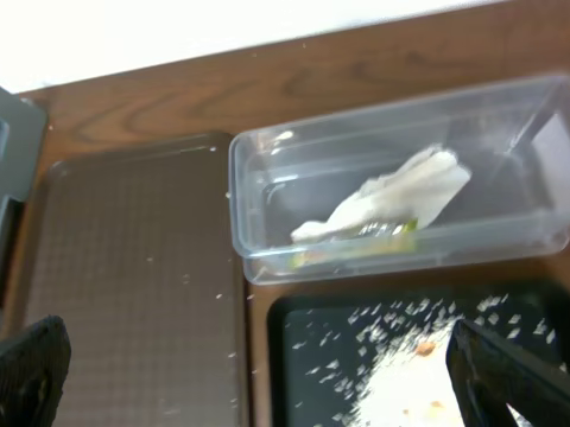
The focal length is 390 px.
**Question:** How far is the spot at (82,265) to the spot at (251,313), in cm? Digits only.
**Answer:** 23.1

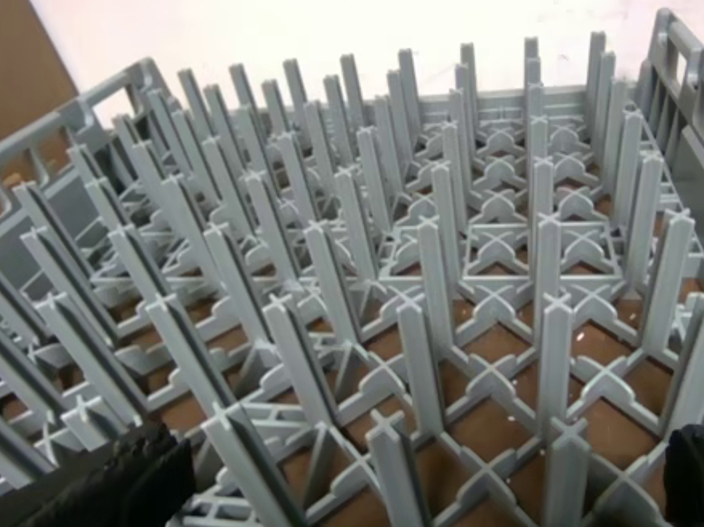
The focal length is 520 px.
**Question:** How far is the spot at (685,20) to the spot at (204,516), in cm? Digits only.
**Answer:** 56.4

